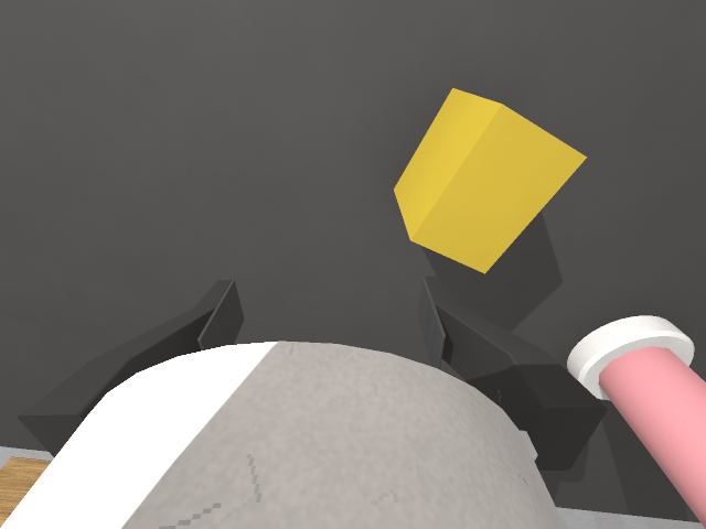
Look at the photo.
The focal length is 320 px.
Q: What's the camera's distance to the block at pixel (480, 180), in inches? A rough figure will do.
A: Roughly 5 in from the viewpoint.
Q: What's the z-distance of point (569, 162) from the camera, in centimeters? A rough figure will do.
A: The depth is 13 cm.
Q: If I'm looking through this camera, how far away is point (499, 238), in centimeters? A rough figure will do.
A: Approximately 14 cm.
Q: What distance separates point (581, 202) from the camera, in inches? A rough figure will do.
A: Depth: 8 in.
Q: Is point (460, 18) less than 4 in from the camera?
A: No
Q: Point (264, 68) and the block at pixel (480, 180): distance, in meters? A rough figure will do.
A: Somewhere around 0.12 m.
